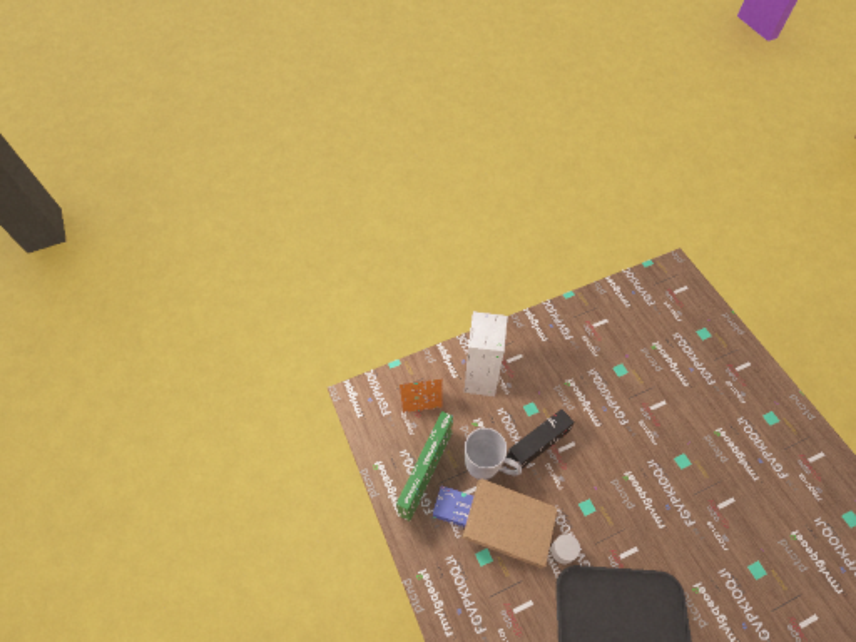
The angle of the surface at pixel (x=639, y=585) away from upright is 90 degrees.
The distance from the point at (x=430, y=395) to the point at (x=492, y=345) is 18.2cm.
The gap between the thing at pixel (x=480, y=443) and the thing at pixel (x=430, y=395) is 10.7cm.
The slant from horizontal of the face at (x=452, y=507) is 0 degrees.
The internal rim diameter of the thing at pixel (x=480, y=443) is 7.5cm.
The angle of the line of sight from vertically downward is 31 degrees.
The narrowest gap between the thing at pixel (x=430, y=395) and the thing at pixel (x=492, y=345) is 5.1cm.
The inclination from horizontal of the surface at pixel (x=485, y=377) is 90 degrees.
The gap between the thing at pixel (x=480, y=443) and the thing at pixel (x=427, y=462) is 4.2cm.
